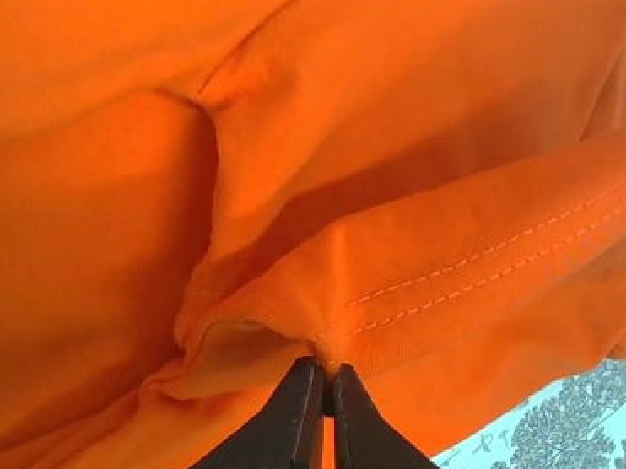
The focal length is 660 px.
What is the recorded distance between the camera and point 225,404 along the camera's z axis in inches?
6.79

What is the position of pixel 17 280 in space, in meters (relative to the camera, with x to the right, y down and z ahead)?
(-0.065, 0.010, 0.147)

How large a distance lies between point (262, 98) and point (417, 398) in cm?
13.3

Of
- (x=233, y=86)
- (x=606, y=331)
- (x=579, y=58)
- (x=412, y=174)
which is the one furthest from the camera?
(x=606, y=331)

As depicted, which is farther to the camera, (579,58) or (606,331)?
(606,331)

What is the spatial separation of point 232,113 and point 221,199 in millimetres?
21

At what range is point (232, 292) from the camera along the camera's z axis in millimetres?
168

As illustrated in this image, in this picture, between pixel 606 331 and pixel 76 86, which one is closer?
pixel 76 86

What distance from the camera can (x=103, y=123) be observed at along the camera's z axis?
0.153m

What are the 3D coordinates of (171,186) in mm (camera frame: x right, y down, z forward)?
(-35, -12, 165)

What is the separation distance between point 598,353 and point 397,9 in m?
0.202

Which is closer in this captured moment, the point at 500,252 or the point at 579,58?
the point at 500,252

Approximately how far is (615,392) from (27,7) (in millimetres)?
336

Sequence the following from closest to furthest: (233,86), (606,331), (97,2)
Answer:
(97,2), (233,86), (606,331)

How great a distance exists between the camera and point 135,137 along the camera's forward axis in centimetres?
15.8

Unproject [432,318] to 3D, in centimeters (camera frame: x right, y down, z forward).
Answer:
(2.8, 2.0, 15.4)

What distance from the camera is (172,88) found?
157 millimetres

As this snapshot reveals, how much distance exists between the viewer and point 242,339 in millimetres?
157

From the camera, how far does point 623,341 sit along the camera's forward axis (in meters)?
0.315

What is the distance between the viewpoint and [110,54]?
14.6 cm

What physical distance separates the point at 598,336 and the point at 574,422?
0.181ft

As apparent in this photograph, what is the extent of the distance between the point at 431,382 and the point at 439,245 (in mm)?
103

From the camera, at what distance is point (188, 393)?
0.160 meters
